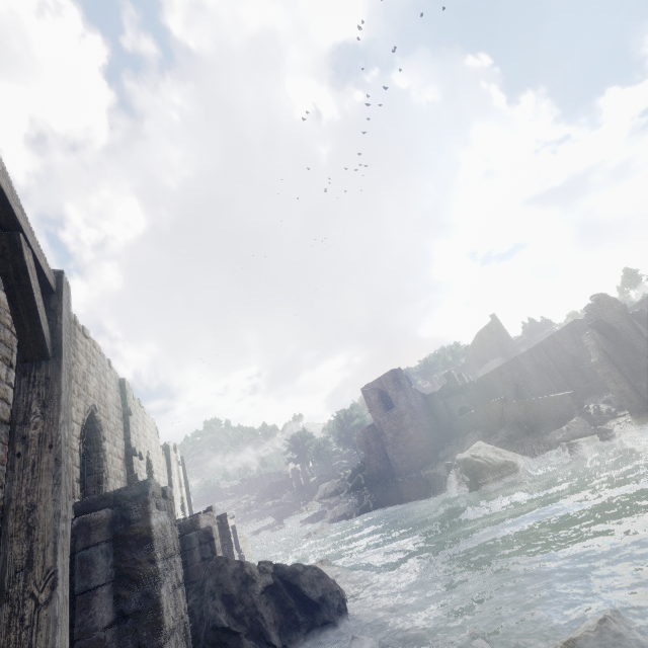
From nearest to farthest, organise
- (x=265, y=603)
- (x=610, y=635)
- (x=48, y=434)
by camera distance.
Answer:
1. (x=48, y=434)
2. (x=610, y=635)
3. (x=265, y=603)

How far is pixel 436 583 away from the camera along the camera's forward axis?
1134 centimetres

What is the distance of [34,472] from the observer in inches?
85.5

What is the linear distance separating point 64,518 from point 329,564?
592 inches

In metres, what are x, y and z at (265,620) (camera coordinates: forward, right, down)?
(7.91, -1.42, 7.23)

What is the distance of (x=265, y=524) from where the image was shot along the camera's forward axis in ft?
143

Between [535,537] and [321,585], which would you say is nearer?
[321,585]

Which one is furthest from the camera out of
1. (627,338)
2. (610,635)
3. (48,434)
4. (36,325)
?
(627,338)

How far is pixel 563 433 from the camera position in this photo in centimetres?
2238

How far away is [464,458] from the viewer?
68.3 feet

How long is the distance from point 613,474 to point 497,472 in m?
5.58

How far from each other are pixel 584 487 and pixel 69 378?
21.6 metres

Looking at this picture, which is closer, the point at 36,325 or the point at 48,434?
the point at 48,434

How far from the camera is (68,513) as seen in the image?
7.44 feet

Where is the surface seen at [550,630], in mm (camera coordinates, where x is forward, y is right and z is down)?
(7102, 4960, 6713)

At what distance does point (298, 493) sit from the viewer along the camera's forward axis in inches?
2507

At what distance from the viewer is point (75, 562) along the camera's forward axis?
473 cm

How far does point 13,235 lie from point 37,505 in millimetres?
1819

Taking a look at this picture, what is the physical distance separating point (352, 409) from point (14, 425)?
7578 cm

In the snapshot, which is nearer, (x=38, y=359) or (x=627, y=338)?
(x=38, y=359)

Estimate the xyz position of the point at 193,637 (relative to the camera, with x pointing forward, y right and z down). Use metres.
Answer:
(8.55, -3.43, 8.27)

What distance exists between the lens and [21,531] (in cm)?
200

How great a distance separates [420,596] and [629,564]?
604cm
